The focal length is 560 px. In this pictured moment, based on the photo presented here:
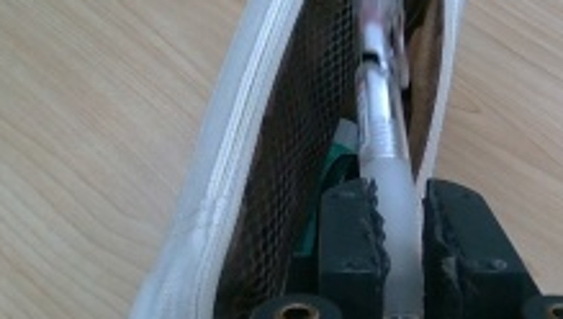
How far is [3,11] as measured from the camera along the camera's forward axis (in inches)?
13.76

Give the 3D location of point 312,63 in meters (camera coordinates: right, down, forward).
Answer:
(0.013, -0.038, 0.226)

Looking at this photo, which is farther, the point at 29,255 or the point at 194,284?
the point at 29,255

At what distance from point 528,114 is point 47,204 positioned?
24.6 cm

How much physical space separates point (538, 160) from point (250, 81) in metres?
0.176

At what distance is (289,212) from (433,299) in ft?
0.329

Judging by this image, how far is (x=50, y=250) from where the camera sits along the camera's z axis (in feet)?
0.871

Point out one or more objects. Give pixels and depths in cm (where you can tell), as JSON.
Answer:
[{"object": "clear plastic pen", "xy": [381, 117]}, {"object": "case", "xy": [250, 142], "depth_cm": 15.1}]

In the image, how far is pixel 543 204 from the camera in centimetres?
25.8

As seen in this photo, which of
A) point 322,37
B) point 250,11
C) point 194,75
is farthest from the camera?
point 194,75

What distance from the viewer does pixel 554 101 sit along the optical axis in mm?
290

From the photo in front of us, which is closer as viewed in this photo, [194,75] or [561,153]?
[561,153]

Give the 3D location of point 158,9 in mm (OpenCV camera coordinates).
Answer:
(-70, -87, 344)

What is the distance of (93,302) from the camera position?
251mm

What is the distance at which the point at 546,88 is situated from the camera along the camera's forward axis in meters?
0.295

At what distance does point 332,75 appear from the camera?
228 mm

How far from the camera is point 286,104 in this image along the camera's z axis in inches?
7.55

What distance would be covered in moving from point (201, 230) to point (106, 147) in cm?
16.7
